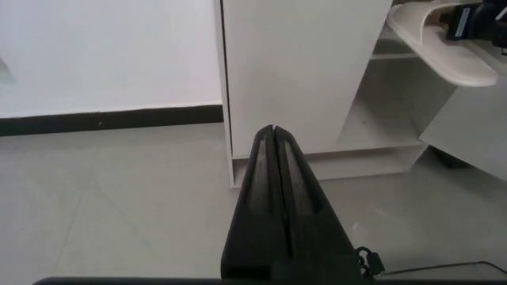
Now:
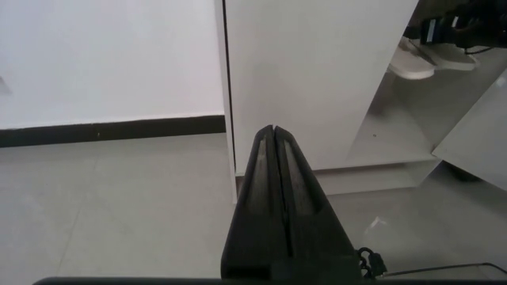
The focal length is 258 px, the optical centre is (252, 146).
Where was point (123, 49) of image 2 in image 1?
[125, 39]
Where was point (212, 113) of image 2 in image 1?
[210, 103]
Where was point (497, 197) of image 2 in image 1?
[482, 182]
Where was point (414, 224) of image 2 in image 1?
[403, 207]
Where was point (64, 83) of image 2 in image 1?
[67, 72]
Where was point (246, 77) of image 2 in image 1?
[241, 59]
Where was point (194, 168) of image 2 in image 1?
[192, 155]
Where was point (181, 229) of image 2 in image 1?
[180, 212]
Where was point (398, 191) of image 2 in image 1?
[388, 176]
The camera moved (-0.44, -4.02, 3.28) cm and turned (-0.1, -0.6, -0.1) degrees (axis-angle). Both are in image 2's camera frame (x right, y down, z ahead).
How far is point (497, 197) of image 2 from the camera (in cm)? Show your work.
Same point in image 1: (482, 182)
Lens distortion: too large to triangulate
Depth ≈ 76.3 cm
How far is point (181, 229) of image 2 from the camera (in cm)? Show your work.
Same point in image 1: (180, 212)
Lens distortion: small
With the camera's turn undone = (180, 212) rotated by (0.1, 0.6, 0.1) degrees = (183, 211)
Parallax in y = 211 − 229 = -18 px
Pixels from centre = 211 − 146 = 65 px
Depth = (focal length × move down − pixels from centre × move ahead) ÷ parallax = (258 × (-4.02) − 65 × 3.28) ÷ (-18) = (-1037.16 − 213.2) ÷ (-18) = -1250.36 ÷ (-18) = 69.5 cm
